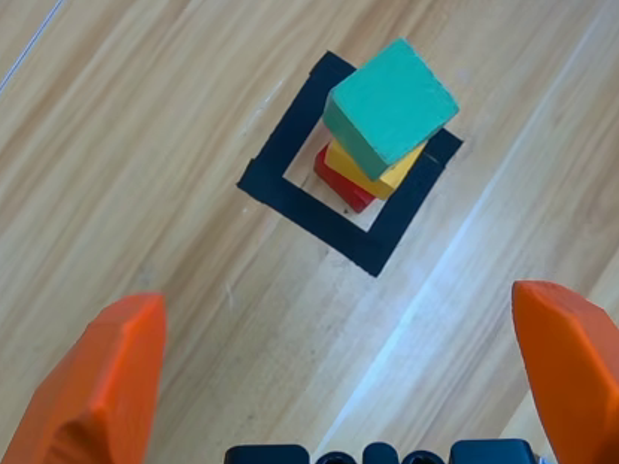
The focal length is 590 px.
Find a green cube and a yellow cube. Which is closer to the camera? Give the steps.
Green cube: pixel (390, 106), depth ≈ 24.5 cm
Yellow cube: pixel (340, 160), depth ≈ 29.5 cm
Comparison: 24.5 < 29.5
Closer: green cube
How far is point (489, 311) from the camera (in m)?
0.365
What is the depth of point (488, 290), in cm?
36.5
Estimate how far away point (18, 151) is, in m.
0.357
